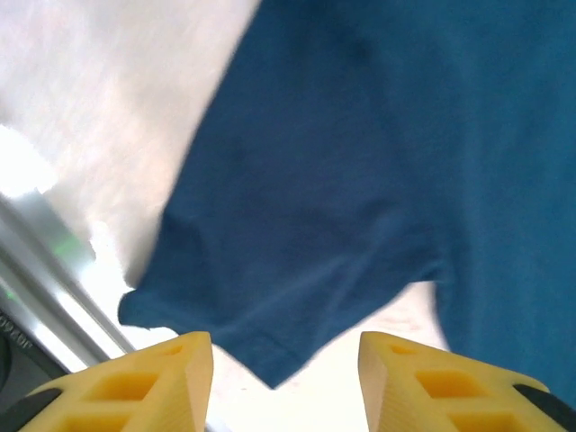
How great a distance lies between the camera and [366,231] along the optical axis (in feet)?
0.712

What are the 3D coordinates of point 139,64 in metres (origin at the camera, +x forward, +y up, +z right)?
(0.162, 0.071, -0.066)

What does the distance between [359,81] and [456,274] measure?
6.00 inches

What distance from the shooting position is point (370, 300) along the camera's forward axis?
0.230 metres

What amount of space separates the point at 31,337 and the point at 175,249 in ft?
0.283

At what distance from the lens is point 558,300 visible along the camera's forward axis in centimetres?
29.9

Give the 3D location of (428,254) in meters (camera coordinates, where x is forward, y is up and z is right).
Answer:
(0.235, -0.025, 0.098)

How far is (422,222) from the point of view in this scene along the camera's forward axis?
228 mm

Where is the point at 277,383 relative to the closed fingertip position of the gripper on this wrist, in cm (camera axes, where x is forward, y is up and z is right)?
(13.0, -7.0, -0.4)

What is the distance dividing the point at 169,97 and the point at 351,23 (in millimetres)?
101

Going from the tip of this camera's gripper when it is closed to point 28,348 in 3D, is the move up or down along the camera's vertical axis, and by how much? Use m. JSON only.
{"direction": "down", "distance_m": 0.032}

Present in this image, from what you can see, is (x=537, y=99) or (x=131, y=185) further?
(x=537, y=99)

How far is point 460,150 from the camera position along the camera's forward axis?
8.81 inches

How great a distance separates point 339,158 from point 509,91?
125 mm

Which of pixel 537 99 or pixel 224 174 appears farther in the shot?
pixel 537 99

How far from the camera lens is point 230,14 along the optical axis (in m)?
0.168

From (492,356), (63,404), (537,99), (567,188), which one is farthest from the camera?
(492,356)

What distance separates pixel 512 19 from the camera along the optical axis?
212mm

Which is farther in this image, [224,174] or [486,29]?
[486,29]

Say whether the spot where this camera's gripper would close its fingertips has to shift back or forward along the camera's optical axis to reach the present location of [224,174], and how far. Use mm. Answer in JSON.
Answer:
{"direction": "forward", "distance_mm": 93}

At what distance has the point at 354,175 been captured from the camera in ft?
0.675

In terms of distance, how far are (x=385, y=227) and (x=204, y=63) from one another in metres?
0.139

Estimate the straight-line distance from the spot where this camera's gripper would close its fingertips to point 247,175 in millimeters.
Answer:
114

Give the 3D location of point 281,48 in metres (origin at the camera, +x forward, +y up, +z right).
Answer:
(0.177, 0.085, -0.001)

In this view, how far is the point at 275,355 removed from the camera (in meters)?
0.224

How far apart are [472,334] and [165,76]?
11.05 inches

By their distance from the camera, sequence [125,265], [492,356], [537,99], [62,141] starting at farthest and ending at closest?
1. [492,356]
2. [537,99]
3. [125,265]
4. [62,141]
